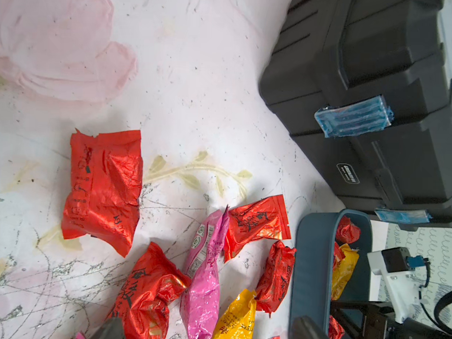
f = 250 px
How do the red sachet at (x=101, y=206) and the red tea bag at (x=271, y=288) compare, which is closer to the camera?
[A] the red sachet
[B] the red tea bag
Answer: [A] the red sachet
is the red tea bag at (x=271, y=288) thinner than 0.074 m across
[A] Yes
[B] No
Answer: [A] Yes
Straight-line distance, the red sachet at (x=101, y=206) to the red tea bag at (x=271, y=288)?
[A] 0.235 m
[B] 0.156 m
Answer: [A] 0.235 m
